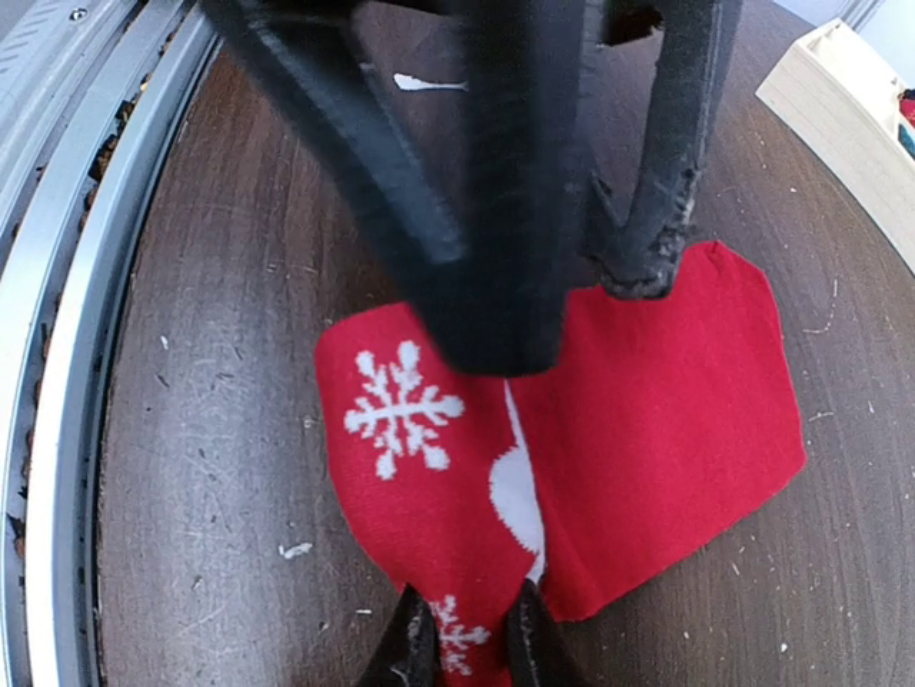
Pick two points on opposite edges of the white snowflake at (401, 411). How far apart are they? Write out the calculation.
Real size: about 2.6 cm
Edge pixels: (361, 352), (441, 470)
Apparent size = sqrt((441 - 361)^2 + (470 - 352)^2) = 143 px
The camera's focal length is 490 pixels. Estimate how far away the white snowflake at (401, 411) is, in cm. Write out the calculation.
Depth = focal length * real size / apparent size = 490 * 2.6 / 143 = 8.9 cm
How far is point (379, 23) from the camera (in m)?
0.19
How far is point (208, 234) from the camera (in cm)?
13.1
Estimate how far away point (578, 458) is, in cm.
11.6
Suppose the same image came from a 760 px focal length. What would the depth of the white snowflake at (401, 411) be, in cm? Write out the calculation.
Depth = focal length * real size / apparent size = 760 * 2.6 / 143 = 13.8 cm
